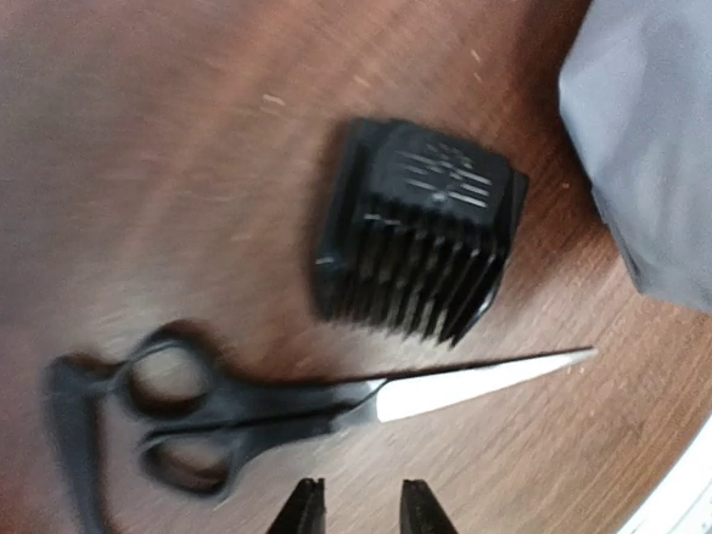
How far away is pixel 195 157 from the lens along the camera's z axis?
3.74 inches

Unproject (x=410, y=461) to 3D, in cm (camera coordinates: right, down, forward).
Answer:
(1.8, 6.3, 12.1)

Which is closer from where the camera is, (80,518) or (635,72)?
(635,72)

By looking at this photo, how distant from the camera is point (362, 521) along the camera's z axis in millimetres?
123

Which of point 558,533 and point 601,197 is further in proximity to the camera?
point 558,533

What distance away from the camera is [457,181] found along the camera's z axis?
0.10 m

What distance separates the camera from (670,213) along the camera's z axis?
0.228 feet

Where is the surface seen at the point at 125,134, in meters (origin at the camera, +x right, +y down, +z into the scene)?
(-0.059, -0.035, 0.091)

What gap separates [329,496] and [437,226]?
91 mm

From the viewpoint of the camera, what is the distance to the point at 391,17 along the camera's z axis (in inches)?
3.79

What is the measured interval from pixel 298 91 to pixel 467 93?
0.05 metres

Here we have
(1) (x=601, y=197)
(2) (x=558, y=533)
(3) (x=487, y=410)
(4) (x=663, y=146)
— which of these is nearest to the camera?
(4) (x=663, y=146)

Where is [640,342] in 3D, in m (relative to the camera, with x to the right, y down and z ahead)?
(0.110, 0.028, 0.131)

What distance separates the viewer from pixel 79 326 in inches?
3.79

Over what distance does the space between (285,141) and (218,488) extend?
0.10 meters

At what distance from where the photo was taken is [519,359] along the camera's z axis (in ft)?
0.40

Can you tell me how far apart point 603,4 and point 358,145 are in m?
0.08

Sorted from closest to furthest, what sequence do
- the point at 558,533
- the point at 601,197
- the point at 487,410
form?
1. the point at 601,197
2. the point at 487,410
3. the point at 558,533

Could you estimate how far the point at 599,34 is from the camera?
0.259ft

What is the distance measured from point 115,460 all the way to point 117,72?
11.4cm

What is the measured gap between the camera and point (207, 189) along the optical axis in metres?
0.10

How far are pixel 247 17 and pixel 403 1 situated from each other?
0.04m
